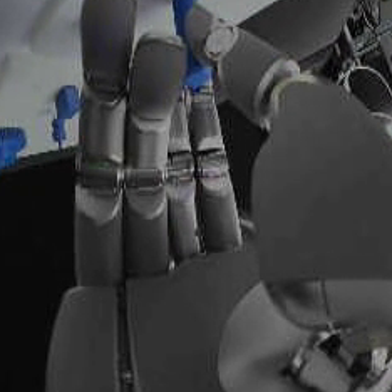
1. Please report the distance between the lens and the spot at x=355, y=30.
123.8 cm.
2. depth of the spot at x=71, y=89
16.2 cm.
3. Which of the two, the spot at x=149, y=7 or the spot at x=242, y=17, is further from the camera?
The spot at x=242, y=17.
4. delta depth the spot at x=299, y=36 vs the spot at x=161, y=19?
16.8 cm.
